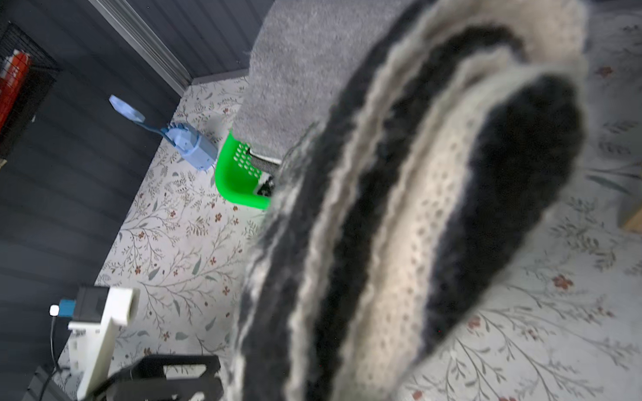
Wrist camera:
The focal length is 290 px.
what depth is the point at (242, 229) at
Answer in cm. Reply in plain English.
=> From the viewpoint of this photo, the point at (242, 229) is 50.3cm away.
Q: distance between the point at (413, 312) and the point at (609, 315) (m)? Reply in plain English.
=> The Euclidean distance from the point at (413, 312) to the point at (609, 315) measures 0.345m.
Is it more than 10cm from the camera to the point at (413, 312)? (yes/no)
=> No
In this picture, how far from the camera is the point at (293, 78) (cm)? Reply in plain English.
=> The point at (293, 78) has a depth from the camera of 39.0cm.
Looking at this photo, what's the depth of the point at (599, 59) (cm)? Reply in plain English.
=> The point at (599, 59) appears at a camera distance of 40.8cm.
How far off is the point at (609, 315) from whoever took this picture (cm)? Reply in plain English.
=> From the lens, the point at (609, 315) is about 30.1cm away.
